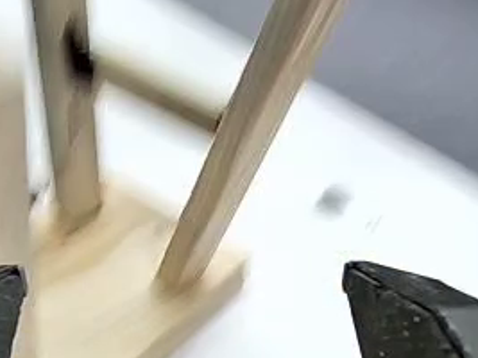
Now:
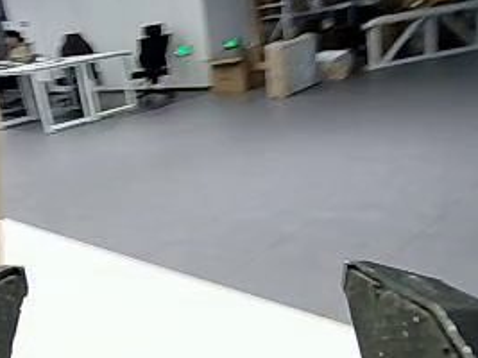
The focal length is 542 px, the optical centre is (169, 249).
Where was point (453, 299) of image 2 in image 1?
on the gripper
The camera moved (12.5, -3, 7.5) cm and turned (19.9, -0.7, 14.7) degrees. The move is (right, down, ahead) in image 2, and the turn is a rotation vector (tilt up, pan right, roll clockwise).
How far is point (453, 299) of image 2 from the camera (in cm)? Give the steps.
In image 1: it moves with the camera, so can't triangulate
Estimated depth ≈ 7.3 cm
